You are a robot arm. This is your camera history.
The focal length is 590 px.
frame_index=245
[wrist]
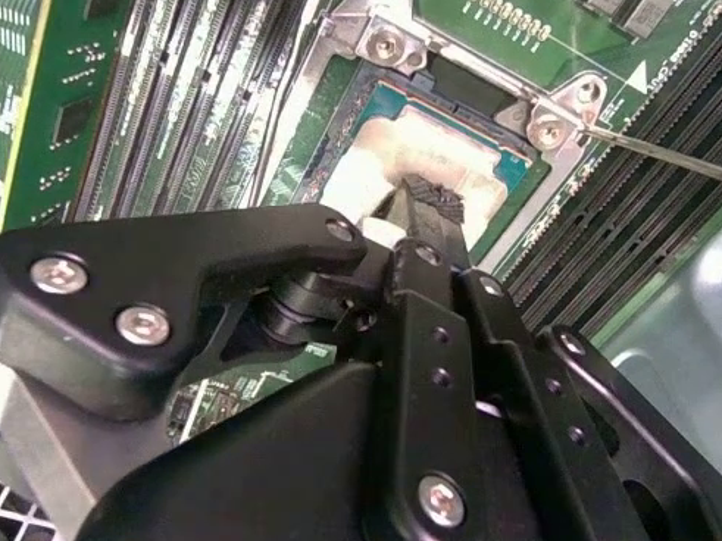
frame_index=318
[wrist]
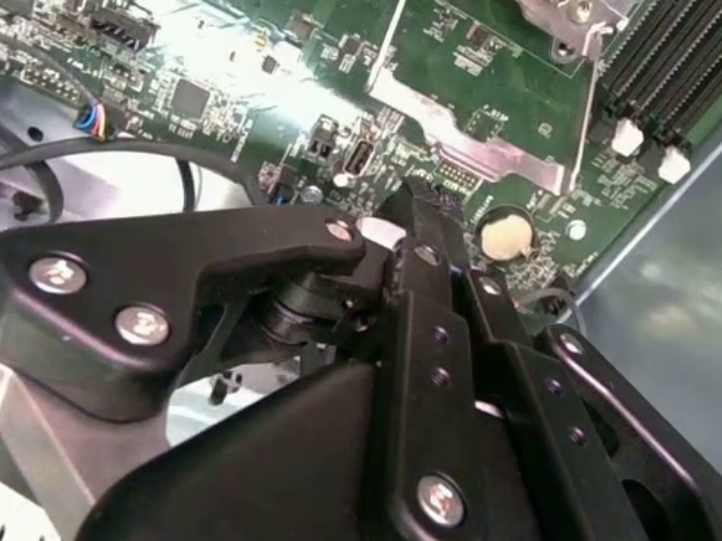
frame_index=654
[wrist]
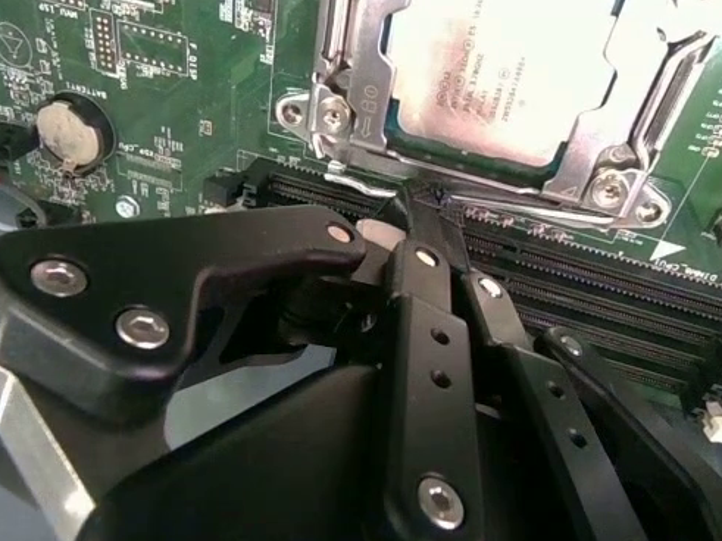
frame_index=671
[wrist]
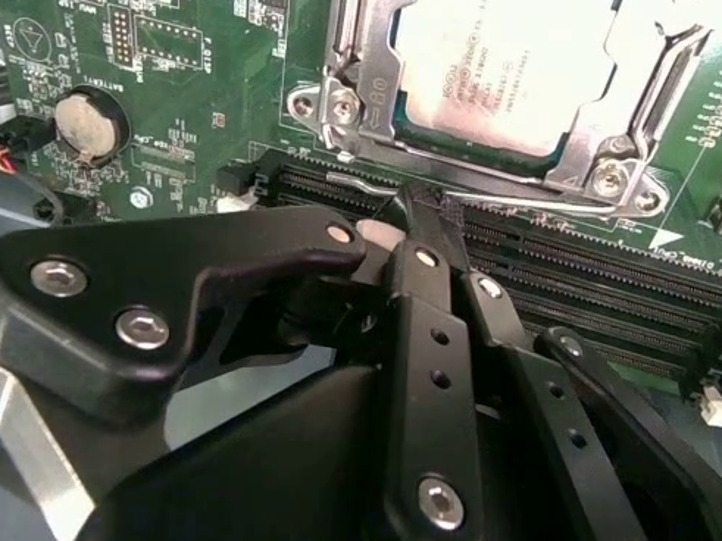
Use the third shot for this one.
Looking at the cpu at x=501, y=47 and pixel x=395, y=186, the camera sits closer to the cpu at x=501, y=47.
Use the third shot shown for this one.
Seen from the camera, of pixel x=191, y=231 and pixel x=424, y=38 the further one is pixel x=424, y=38.
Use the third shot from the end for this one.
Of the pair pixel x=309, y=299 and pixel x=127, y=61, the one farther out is pixel x=127, y=61.
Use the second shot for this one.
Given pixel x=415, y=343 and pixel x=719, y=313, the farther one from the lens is pixel x=719, y=313.
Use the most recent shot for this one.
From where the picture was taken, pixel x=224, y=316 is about 9.4 centimetres away.
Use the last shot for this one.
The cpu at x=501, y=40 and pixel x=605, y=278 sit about 7.4 centimetres from each other.
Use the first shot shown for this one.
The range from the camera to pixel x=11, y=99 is 14.6 centimetres.
